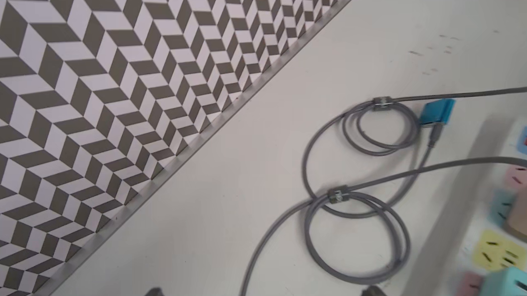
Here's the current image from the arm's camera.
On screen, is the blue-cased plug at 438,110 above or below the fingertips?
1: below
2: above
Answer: 2
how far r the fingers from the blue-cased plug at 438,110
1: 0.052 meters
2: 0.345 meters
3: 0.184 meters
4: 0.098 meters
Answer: 2
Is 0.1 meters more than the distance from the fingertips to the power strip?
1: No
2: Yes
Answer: 1
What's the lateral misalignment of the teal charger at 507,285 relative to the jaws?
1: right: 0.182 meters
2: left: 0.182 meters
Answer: 1
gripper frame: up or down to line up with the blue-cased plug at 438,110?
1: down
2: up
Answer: 1
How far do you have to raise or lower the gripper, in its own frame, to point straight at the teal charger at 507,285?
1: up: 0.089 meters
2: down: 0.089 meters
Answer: 2
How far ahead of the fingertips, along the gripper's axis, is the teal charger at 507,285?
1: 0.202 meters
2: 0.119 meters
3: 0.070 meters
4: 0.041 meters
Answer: 3
